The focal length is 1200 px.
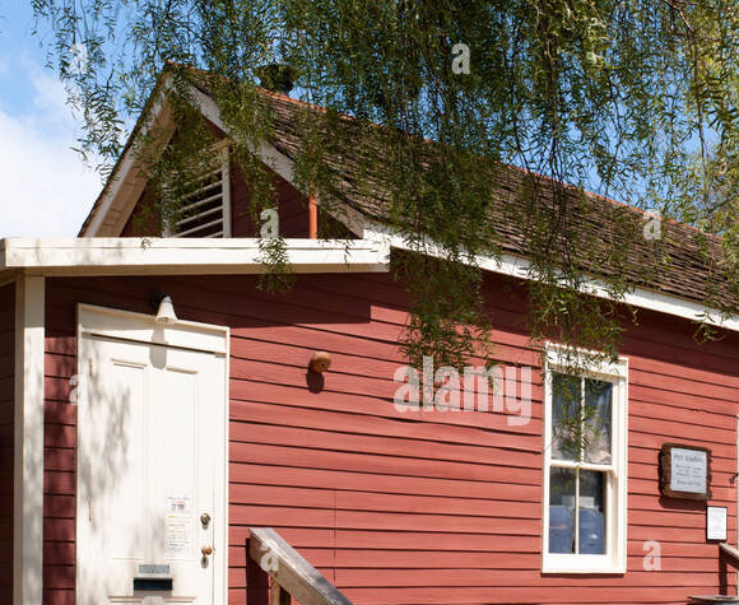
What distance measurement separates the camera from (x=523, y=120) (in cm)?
531

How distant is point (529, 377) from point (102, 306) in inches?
152

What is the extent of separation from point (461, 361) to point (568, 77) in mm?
1393

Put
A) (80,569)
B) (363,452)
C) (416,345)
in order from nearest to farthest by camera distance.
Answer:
(416,345) < (80,569) < (363,452)

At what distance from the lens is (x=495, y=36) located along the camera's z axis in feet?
17.1

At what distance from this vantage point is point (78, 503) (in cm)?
739

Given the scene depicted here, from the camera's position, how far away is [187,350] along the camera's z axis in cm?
807

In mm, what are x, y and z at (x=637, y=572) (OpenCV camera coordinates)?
(2438, 2448, 10623)

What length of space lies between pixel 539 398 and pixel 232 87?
5.35 metres

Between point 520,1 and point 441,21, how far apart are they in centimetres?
35

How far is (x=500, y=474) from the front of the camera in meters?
9.76

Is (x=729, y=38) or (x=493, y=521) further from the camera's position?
(x=493, y=521)

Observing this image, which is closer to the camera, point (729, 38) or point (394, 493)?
point (729, 38)

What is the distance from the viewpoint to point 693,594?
11.1 m

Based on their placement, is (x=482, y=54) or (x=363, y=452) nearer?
(x=482, y=54)

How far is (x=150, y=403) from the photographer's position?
784 centimetres

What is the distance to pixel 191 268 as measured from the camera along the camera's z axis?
8016mm

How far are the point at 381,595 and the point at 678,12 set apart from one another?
5172 mm

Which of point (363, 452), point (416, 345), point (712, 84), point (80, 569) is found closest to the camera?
point (712, 84)

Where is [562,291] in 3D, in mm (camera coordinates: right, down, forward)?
(911, -53, 5673)

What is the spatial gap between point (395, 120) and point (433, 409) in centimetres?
439

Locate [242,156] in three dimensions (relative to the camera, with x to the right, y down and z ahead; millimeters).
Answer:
(-574, -660, 5710)

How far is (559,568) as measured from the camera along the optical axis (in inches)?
394
